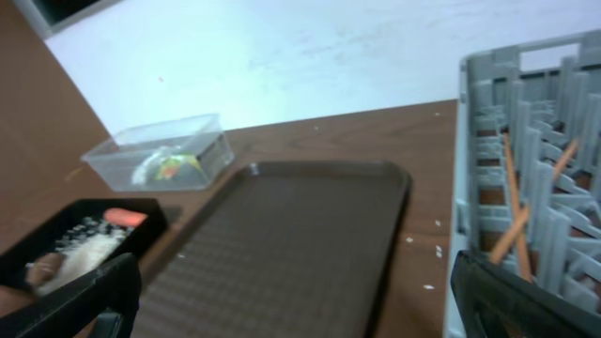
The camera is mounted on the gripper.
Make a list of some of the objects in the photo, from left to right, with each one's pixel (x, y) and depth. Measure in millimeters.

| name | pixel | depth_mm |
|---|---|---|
| black container | [41, 241] | 551 |
| brown food piece | [44, 268] | 463 |
| white rice | [81, 258] | 489 |
| orange food piece | [117, 216] | 523 |
| clear plastic container | [190, 153] | 528 |
| dark brown tray | [282, 249] | 370 |
| wooden chopstick | [503, 245] | 247 |
| wooden chopstick | [524, 266] | 238 |
| gray plastic dish rack | [551, 117] | 393 |

